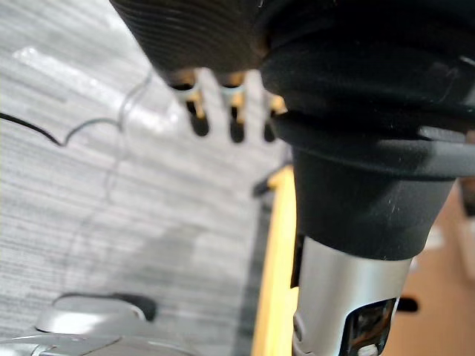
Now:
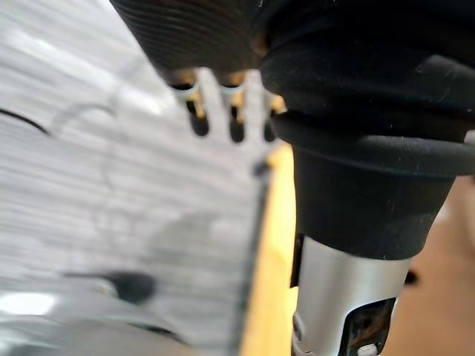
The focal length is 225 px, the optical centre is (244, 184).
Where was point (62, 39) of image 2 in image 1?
[74, 58]
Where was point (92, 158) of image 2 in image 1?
[95, 174]
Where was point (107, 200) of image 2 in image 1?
[107, 217]
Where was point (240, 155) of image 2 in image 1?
[241, 176]
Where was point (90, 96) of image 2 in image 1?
[97, 113]
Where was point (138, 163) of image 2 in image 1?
[141, 180]
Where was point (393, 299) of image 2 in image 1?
on the gripper
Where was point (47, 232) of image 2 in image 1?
[44, 249]
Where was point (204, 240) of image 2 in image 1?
[203, 261]
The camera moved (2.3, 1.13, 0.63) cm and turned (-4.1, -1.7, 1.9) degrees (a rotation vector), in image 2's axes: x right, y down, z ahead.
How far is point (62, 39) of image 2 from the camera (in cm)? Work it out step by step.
Match in image 1: (74, 58)
Lens distortion: small
Corrected for the turn = (74, 58) rotated by (4.1, 1.7, -1.9) degrees = (73, 45)
Shift in x = 73 - 62 = 11 px
Pixels from centre = 73 - 244 = -171 px
Depth = (focal length * move right - pixels from centre * move ahead) / shift = (225 * 2.3 - (-171) * 0.63) / 11 = (517.5 - (-107.73)) / 11 = 625.23 / 11 = 56.8 cm
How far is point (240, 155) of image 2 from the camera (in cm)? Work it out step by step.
Match in image 1: (241, 176)
Lens distortion: small
Corrected for the turn = (241, 176) rotated by (4.1, 1.7, -1.9) degrees = (247, 160)
Shift in x = 247 - 240 = 7 px, too small to triangulate
Estimated depth ~ 72.0 cm
